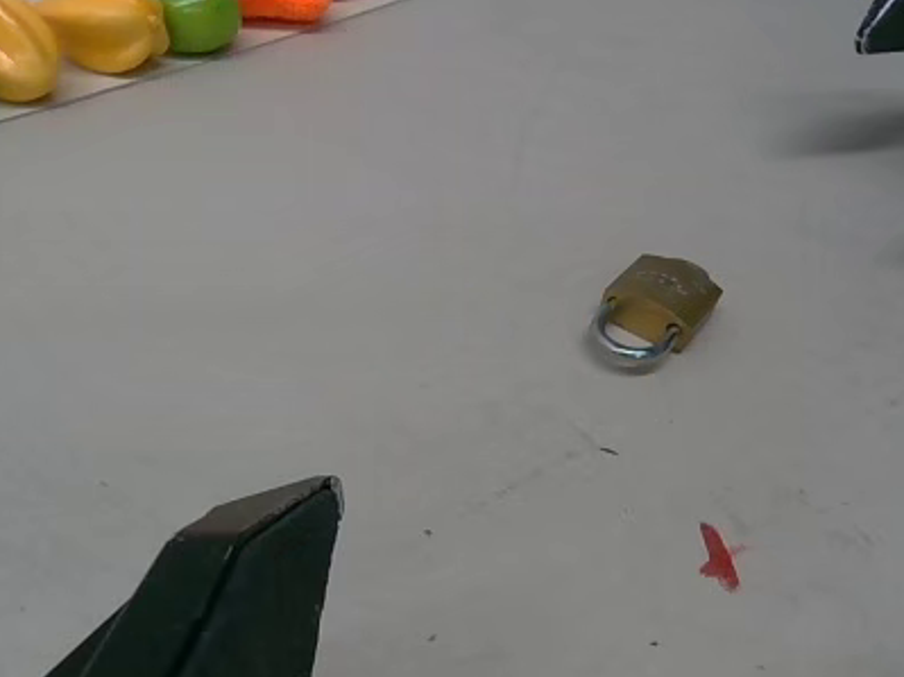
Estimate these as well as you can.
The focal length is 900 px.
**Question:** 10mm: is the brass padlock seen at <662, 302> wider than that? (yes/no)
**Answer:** yes

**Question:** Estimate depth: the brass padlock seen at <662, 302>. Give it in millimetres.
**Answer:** Maybe 212mm.

